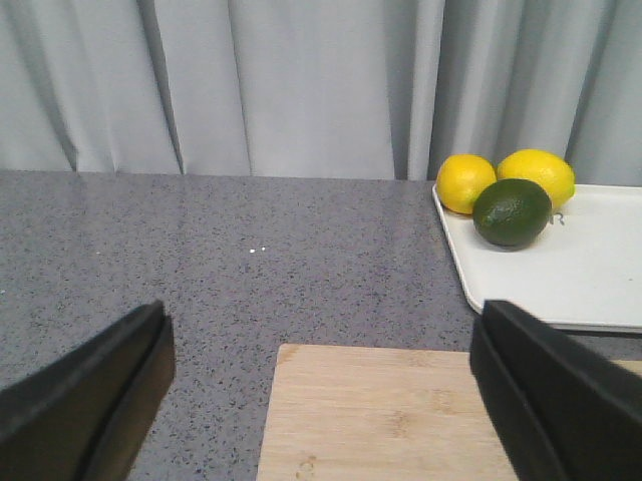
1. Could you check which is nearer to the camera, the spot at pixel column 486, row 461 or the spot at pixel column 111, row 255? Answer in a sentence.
The spot at pixel column 486, row 461 is nearer.
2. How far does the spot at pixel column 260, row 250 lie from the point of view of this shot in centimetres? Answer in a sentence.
The depth is 49.1 cm.
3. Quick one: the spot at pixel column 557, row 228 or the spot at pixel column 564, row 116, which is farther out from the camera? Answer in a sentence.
The spot at pixel column 564, row 116 is farther.
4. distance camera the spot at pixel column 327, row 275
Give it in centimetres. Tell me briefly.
Roughly 45.4 cm from the viewpoint.
